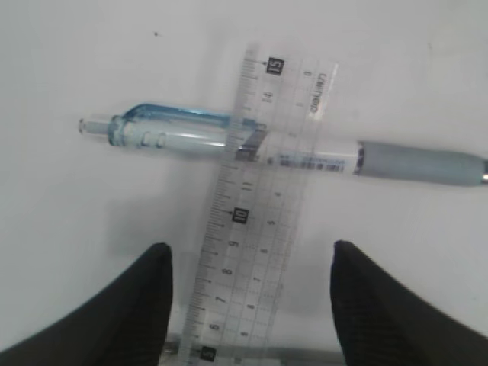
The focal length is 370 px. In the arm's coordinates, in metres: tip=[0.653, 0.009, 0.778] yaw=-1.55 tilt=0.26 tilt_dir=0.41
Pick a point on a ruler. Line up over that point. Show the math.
Ruler: at (252, 229)
Where the gripper would land: (254, 256)
Gap right in the picture ≈ -0.001 m
Gap up in the picture ≈ 0.010 m
Picture right, in the arm's axes = (cos(yaw), sin(yaw)) = (cos(-1.55), sin(-1.55)) = (0.021, -1.000)
Picture up, in the arm's axes = (-sin(yaw), cos(yaw)) = (1.000, 0.021)
Move = gap right × picture right + gap up × picture up = -0.001 × (0.021, -1.000) + 0.010 × (1.000, 0.021) = (0.010, 0.001) m
Target = tip + move = (0.653, 0.009) + (0.010, 0.001) = (0.663, 0.010) m
Length of the move = √(0.010² + 0.001²) = 0.010 m
Lined up already (within 0.02 m)? 0.010 < 0.02, so yes
